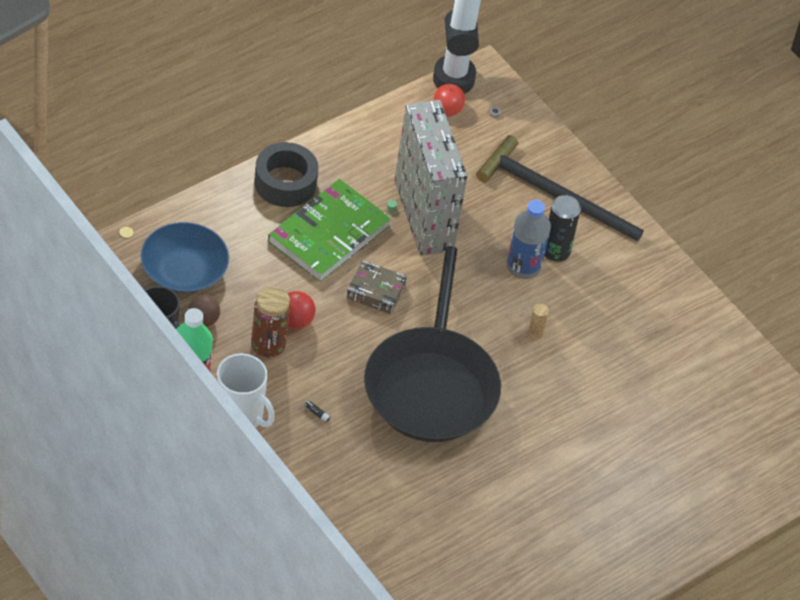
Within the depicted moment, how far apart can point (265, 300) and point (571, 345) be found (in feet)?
1.871

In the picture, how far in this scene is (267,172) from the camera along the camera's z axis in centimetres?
534.0

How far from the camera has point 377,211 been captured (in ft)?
17.533

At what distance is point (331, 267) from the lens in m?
5.262

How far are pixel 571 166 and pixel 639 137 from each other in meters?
1.226

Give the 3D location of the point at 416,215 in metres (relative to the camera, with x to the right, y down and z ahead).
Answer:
(0.030, -0.152, 5.297)

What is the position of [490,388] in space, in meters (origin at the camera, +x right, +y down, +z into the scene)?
(0.158, 0.154, 5.123)

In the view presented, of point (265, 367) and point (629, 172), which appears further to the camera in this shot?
point (629, 172)

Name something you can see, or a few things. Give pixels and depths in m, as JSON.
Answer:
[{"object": "box", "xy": [430, 177], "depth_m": 5.161}, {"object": "can", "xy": [562, 227], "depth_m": 5.258}]

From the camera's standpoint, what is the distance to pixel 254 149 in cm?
654.9

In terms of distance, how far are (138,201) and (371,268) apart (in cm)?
129.2

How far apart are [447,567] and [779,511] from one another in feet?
1.954

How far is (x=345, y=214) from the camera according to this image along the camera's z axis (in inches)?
209.93

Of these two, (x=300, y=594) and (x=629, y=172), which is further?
(x=629, y=172)

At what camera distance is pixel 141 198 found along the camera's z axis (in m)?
6.430

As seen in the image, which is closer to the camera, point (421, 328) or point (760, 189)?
point (421, 328)

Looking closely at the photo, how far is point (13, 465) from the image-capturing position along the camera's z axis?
18.371 ft

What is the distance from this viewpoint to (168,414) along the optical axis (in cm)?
478.8
